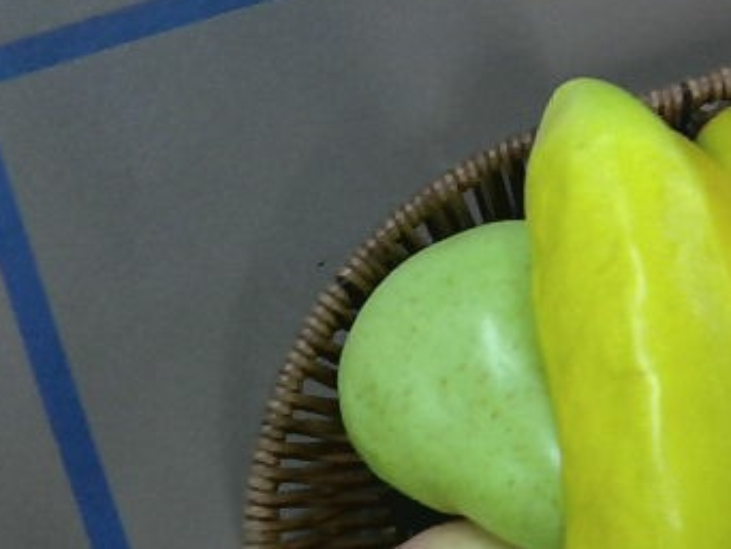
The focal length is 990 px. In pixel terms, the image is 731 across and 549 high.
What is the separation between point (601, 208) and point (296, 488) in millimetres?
118

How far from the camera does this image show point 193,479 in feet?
0.938

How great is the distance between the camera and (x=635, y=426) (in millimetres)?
169

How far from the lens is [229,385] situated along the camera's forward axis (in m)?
0.289

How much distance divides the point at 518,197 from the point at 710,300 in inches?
3.66

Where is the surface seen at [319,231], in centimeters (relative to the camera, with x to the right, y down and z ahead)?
(-1.3, -1.2, 29.5)

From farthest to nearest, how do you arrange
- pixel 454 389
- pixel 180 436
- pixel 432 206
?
1. pixel 180 436
2. pixel 432 206
3. pixel 454 389

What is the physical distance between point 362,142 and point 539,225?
0.350ft

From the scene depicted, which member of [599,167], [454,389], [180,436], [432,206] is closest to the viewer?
[599,167]

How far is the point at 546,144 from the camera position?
20.6cm

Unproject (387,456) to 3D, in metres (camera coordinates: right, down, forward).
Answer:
(0.005, 0.042, 0.226)

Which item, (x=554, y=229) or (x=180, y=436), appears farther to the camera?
(x=180, y=436)

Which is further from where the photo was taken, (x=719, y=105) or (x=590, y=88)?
(x=719, y=105)

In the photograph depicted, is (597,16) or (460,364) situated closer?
(460,364)

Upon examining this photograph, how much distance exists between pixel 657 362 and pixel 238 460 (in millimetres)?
150

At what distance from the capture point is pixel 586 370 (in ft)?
0.592

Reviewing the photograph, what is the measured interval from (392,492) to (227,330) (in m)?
0.067

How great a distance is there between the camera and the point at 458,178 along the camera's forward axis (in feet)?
0.838

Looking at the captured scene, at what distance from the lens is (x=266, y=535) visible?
0.804ft

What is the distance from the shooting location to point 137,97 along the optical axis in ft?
0.979

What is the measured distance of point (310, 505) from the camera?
258 millimetres

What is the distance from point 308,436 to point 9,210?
0.108 metres

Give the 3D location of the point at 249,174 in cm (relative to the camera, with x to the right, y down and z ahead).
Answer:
(-3.4, -2.9, 29.6)
